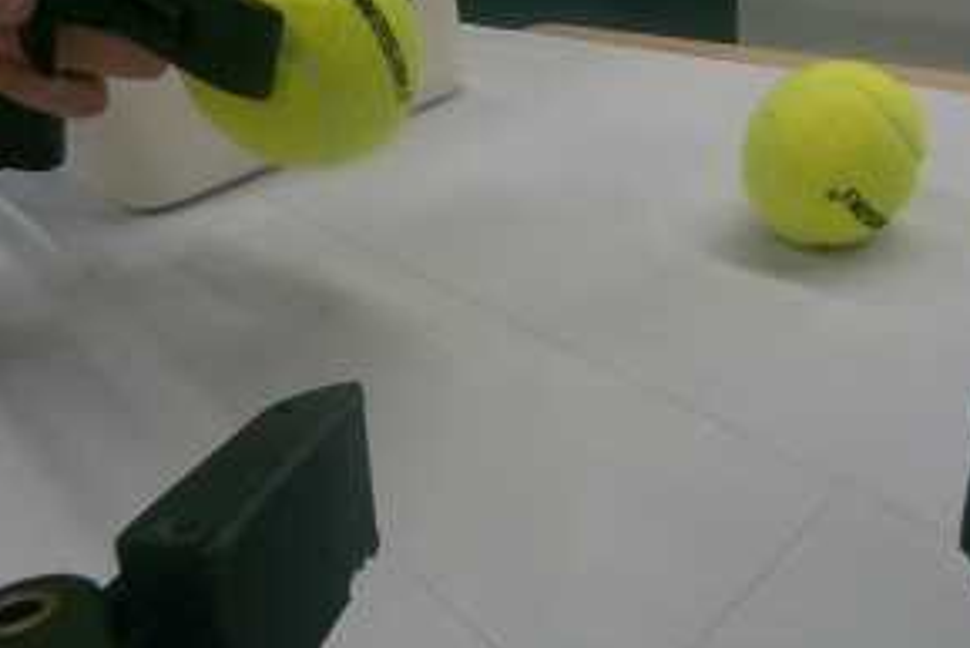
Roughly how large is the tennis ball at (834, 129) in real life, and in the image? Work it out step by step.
Real size ≈ 6.3 cm
Edge pixels: (834, 62), (834, 243)
Size in pixels = 243 − 62 = 181 px
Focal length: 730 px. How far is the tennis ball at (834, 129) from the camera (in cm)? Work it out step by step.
Depth = focal length × real size / size in pixels = 730 × 6.3 / 181 = 25.4 cm
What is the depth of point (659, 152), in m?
0.383
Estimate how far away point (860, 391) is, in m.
0.220
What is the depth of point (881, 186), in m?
0.251
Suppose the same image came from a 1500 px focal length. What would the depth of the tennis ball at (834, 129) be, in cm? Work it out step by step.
Depth = focal length × real size / size in pixels = 1500 × 6.3 / 181 = 52.2 cm
